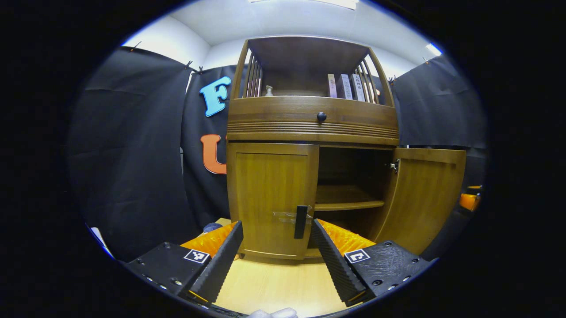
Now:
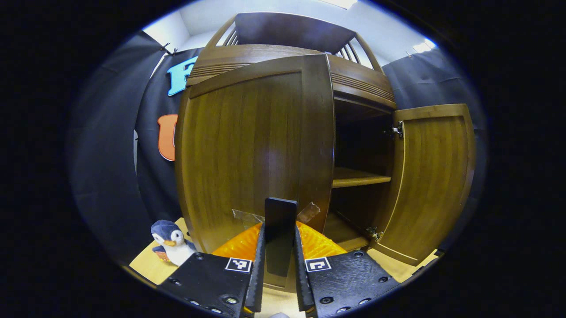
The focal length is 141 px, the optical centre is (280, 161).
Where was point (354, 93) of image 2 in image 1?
[354, 140]
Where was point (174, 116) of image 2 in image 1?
[215, 136]
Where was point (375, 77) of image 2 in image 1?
[380, 115]
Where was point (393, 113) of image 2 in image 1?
[393, 150]
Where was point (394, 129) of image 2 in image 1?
[392, 164]
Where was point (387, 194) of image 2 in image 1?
[380, 216]
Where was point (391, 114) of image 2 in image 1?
[392, 150]
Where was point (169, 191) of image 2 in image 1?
[212, 197]
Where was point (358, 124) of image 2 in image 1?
[369, 151]
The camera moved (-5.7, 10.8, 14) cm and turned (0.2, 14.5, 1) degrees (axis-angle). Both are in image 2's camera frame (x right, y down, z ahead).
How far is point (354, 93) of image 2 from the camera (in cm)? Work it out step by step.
Same point in image 1: (354, 140)
Lens distortion: too large to triangulate
Depth by eye ≈ 25.8 cm
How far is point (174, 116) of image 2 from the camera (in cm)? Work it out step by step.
Same point in image 1: (215, 136)
Lens distortion: too large to triangulate
Depth by eye ≈ 57.3 cm
